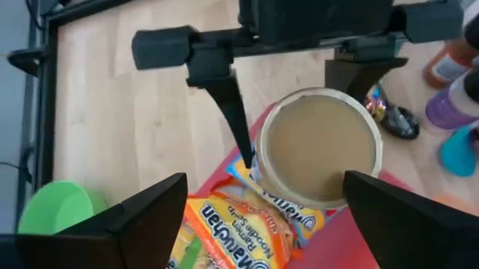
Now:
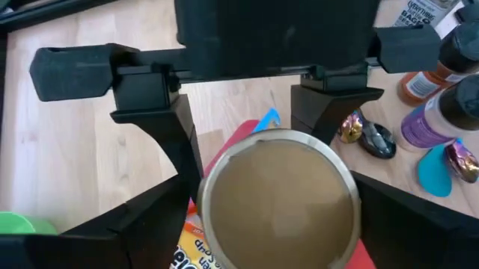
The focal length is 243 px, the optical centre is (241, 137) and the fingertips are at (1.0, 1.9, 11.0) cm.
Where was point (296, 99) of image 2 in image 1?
[330, 71]
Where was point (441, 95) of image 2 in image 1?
[467, 75]
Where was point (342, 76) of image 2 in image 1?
[372, 48]
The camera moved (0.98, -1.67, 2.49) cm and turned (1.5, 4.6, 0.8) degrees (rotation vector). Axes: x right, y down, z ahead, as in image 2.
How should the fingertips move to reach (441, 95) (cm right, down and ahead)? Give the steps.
Match in image 1: (467, 75)
Lens distortion: small
Corrected for the turn = (467, 75) rotated by (-1.5, -4.6, -0.8) degrees = (431, 83)
Disparity in y = 83 - 95 = -12 px
Pixels from centre = 83 - 137 = -54 px
Depth = (focal length · move down - pixels from centre · move ahead) / disparity = (243 · (-1.67) - (-54) · 2.49) / (-12) = (-405.81 - (-134.46)) / (-12) = -271.35 / (-12) = 22.6 cm
Right of the camera ≈ 18.9 cm
Down from the camera ≈ -4.0 cm
From the fingertips = (right, down, depth) - fingertips = (18.9, -4.0, 22.6) - (1.0, 1.9, 11.0) = (17.9, -5.9, 11.6) cm
Between the fingers? no
